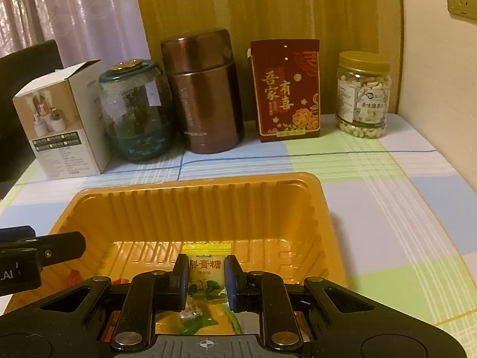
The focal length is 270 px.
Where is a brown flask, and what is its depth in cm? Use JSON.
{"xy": [203, 93], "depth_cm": 38.2}
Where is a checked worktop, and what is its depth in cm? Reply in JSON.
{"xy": [403, 207], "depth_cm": 26.8}
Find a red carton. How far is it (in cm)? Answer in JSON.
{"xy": [287, 91], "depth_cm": 37.3}
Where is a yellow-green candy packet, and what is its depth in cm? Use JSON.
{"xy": [206, 279], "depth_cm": 13.0}
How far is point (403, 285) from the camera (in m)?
0.196
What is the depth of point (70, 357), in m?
0.045
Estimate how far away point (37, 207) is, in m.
0.399
